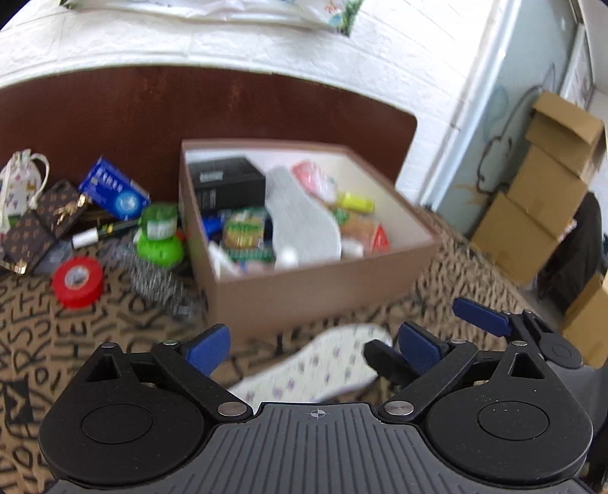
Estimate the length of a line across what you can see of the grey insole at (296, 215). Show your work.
Actual span ≈ 6.9 cm
Edges: (273, 220), (328, 210)
Span in pixels = sqrt((328 - 273)^2 + (220 - 210)^2) = 56 px
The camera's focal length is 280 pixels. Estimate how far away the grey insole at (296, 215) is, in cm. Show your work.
Depth = focal length * actual span / span in pixels = 280 * 6.9 / 56 = 34.5 cm
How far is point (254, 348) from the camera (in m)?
0.289
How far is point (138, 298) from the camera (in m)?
0.284
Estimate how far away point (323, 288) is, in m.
0.278
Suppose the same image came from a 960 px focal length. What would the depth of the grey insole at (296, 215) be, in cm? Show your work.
Depth = focal length * actual span / span in pixels = 960 * 6.9 / 56 = 118.3 cm
